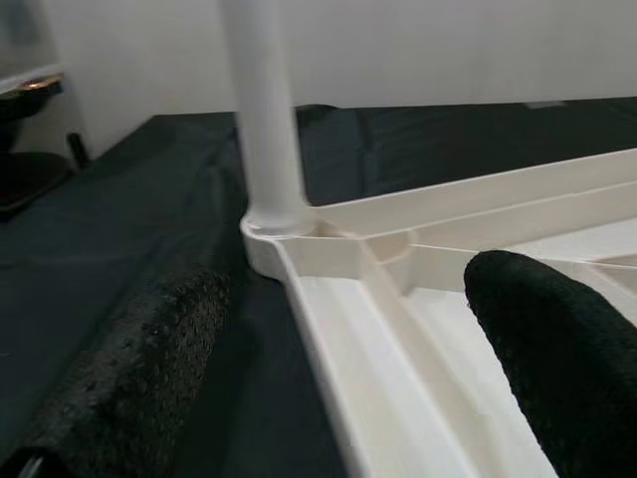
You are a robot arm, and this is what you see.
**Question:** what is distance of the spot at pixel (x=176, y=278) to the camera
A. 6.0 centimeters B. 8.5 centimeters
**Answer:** B

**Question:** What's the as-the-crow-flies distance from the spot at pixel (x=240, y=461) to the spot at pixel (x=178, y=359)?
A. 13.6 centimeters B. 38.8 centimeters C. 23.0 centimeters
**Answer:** A

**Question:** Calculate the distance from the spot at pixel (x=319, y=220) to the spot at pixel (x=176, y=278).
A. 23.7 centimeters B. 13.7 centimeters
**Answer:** A

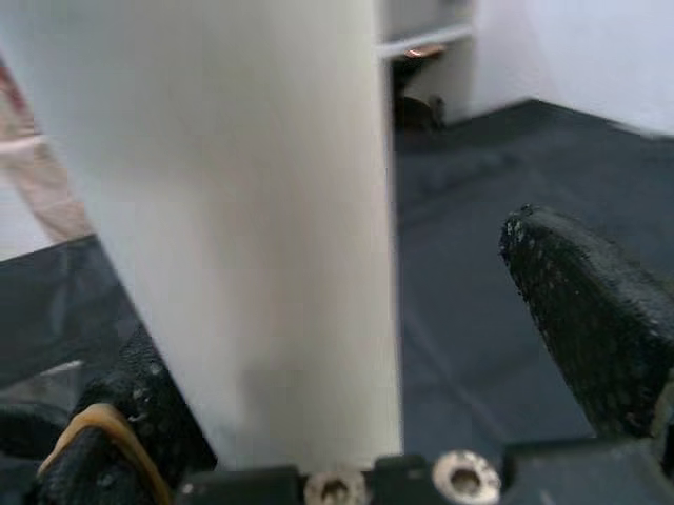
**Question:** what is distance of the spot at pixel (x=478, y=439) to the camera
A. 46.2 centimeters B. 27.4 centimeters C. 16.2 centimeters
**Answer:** B

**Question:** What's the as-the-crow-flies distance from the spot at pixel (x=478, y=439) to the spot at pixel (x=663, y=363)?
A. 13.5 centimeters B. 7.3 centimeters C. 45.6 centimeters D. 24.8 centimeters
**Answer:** D

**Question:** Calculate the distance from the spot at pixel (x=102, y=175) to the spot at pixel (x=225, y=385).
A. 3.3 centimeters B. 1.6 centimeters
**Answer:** A

